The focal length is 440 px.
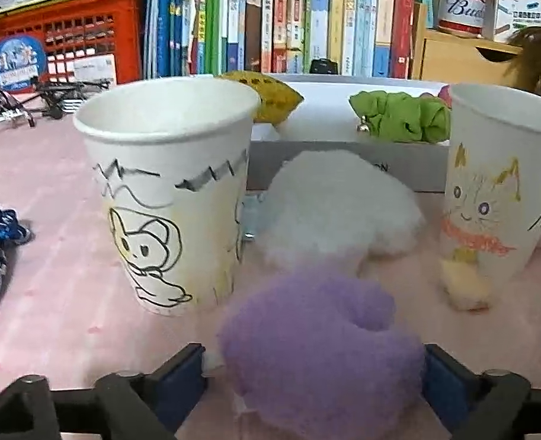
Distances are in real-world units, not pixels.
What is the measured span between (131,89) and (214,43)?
1.378 feet

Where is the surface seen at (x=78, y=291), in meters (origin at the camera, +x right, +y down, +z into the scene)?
(-0.096, 0.034, 0.204)

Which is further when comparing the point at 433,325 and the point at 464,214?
the point at 464,214

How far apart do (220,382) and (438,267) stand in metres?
0.13

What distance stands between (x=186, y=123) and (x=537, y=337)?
193mm

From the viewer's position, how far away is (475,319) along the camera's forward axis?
0.19 metres

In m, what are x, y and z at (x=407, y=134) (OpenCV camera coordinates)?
(0.106, -0.068, 0.331)

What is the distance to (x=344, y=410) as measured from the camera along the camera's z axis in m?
0.13

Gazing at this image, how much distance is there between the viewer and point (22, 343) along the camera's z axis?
0.564ft

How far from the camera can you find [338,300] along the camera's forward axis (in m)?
0.15

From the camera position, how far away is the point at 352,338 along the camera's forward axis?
0.449 ft

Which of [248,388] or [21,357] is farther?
[21,357]

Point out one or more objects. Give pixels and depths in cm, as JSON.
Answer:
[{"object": "rabbit cup", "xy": [169, 194], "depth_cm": 15.6}, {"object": "pink cloth", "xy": [23, 345], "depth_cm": 17.1}]

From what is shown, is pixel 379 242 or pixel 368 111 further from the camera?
pixel 368 111

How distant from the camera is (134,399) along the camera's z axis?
0.277 feet

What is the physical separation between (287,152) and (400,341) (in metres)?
0.17

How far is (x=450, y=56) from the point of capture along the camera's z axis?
1.835 feet

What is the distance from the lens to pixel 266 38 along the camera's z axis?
57.9 centimetres
